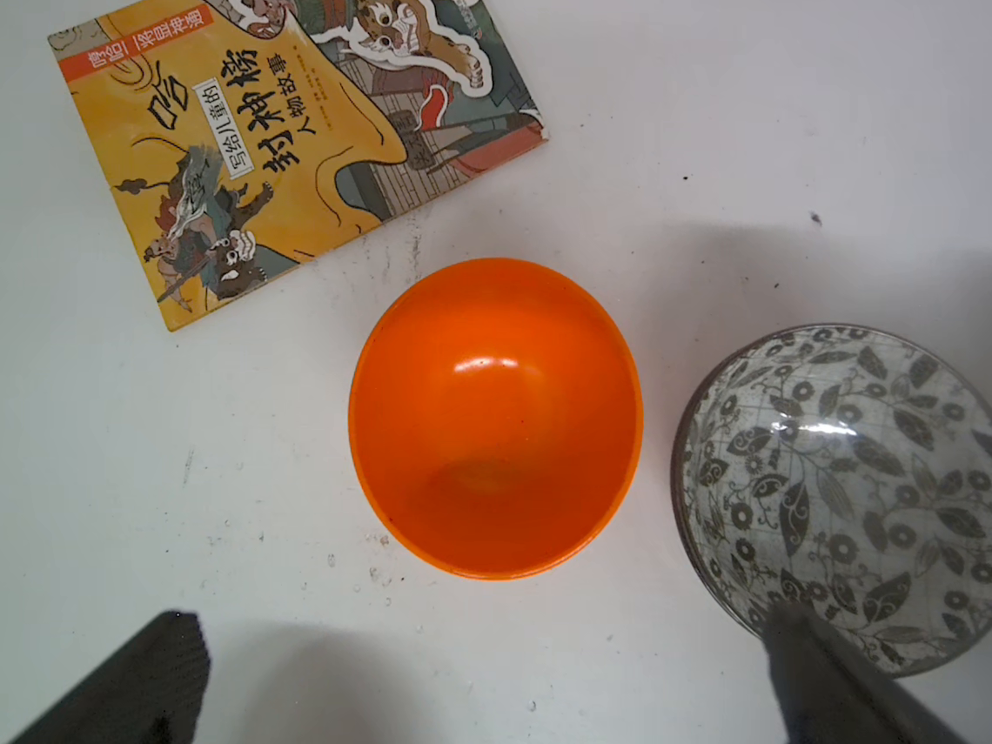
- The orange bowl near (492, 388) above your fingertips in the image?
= yes
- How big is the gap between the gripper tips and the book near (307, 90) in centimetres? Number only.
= 30.4
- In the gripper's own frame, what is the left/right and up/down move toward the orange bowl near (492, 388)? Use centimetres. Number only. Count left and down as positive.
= -0.3, 6.9
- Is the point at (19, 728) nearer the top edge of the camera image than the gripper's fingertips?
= no
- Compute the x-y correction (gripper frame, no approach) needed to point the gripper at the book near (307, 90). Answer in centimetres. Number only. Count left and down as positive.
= 10.0, -3.8
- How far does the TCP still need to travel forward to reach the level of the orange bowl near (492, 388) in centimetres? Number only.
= 16.6
